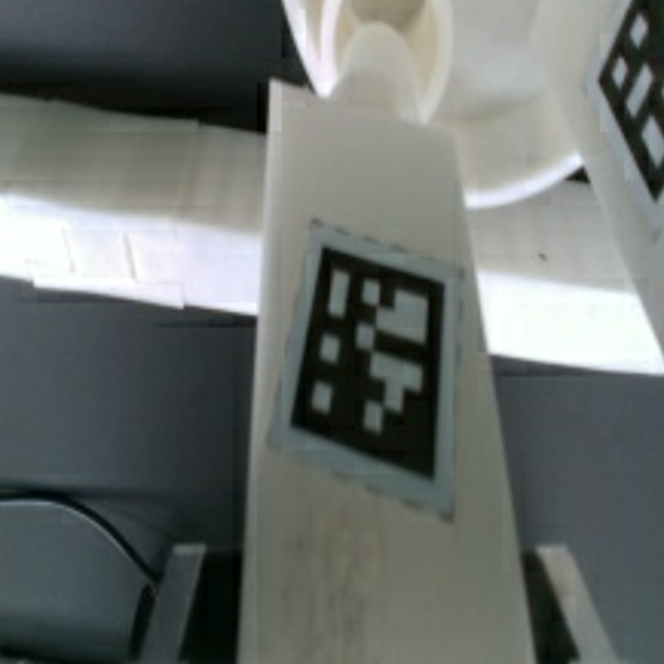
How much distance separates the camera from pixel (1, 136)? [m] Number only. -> 0.163
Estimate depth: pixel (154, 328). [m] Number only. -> 0.221
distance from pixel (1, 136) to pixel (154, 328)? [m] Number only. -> 0.075
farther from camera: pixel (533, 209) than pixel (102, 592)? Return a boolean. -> False
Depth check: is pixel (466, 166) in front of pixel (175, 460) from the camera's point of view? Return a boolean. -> True
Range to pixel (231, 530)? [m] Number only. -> 0.292
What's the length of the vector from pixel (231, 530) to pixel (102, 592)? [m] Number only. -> 0.116
